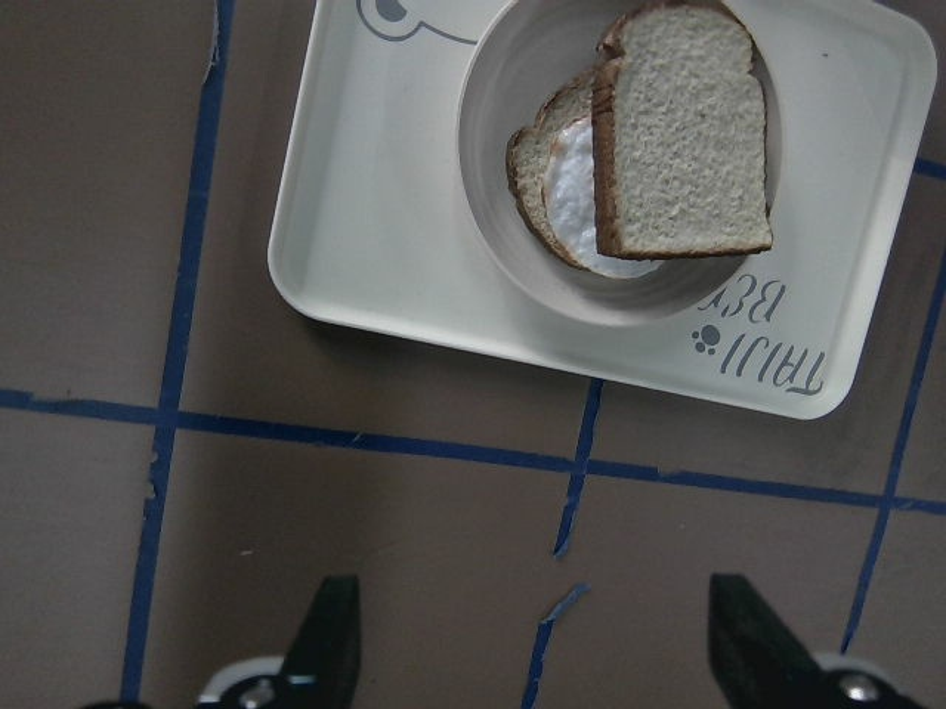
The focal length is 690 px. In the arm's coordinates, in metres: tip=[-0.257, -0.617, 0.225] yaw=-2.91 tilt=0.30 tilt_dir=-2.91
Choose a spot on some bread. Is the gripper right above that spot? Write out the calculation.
Bread: pixel (677, 107)
Spot straight below the gripper: (377, 415)
Gap right in the image ≈ 0.146 m
Gap up in the image ≈ 0.159 m
Image right, in the arm's axes = (cos(yaw), sin(yaw)) = (cos(-2.91), sin(-2.91)) = (-0.973, -0.230)
Image up, in the arm's axes = (-sin(yaw), cos(yaw)) = (0.230, -0.973)
Move = gap right · image right + gap up · image up = 0.146 · (-0.973, -0.230) + 0.159 · (0.230, -0.973) = (-0.105, -0.188) m
Goal = tip + move = (-0.257, -0.617) + (-0.105, -0.188) = (-0.362, -0.805) m
Length of the move = √((-0.105)² + (-0.188)²) = 0.215 m
Lined up (within 0.02 m)? 0.215 ≥ 0.02, so no
